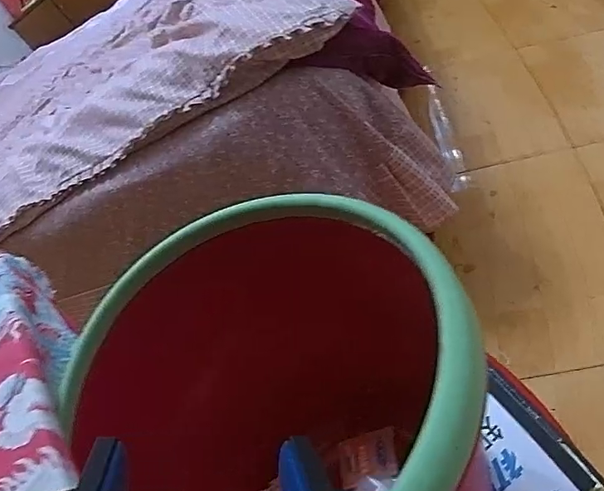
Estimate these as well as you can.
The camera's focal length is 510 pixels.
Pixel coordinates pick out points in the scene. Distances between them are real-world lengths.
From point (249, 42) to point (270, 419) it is 0.45m.
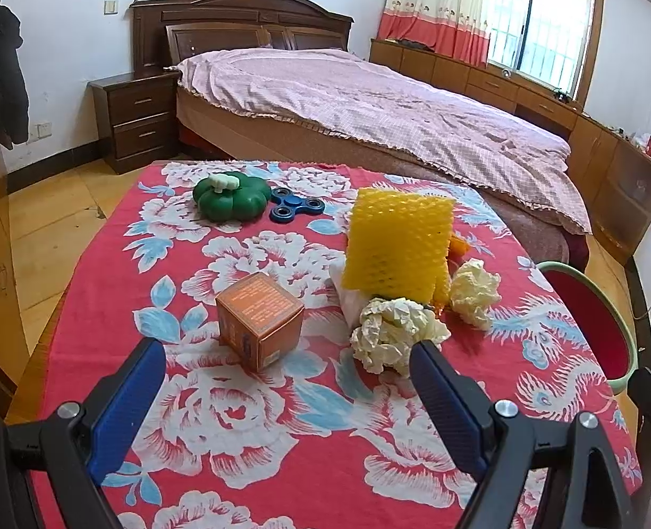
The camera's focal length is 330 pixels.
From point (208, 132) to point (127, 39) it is 0.88m.
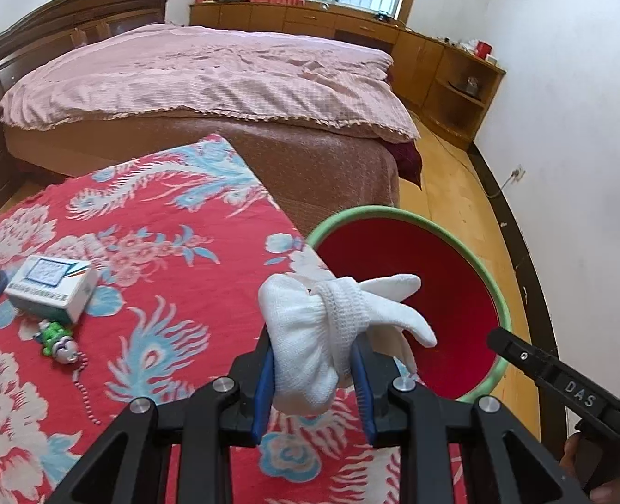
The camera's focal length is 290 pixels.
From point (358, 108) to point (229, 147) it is 0.40m.
